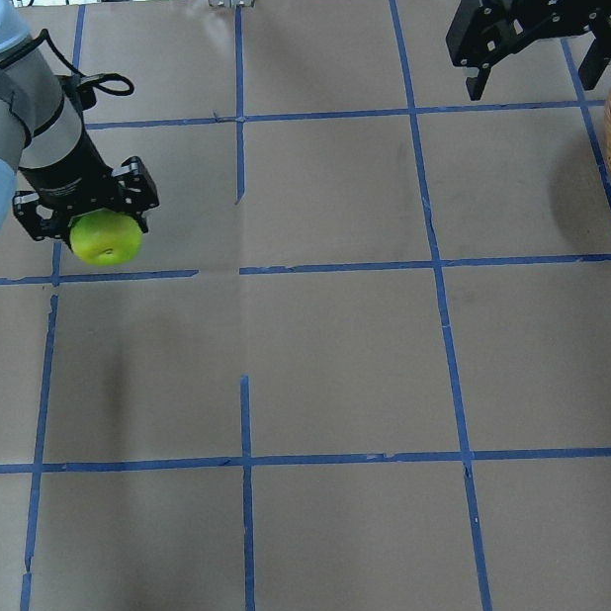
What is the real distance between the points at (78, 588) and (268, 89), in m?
0.695
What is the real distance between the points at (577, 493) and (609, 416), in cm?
10.0
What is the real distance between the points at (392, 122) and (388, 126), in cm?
1.0
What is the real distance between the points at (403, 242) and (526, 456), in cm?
29.2
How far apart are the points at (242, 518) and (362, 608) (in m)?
0.153
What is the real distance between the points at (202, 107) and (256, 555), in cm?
60.1
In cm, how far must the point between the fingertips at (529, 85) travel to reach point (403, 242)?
34.0
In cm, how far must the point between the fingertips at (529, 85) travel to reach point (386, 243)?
34.1
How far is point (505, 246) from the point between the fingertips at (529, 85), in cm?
34.4
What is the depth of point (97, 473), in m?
0.788
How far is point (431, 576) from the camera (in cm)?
72.4
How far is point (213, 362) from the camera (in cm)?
83.5
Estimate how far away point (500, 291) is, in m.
0.854
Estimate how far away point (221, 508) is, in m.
0.766
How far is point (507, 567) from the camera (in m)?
0.725
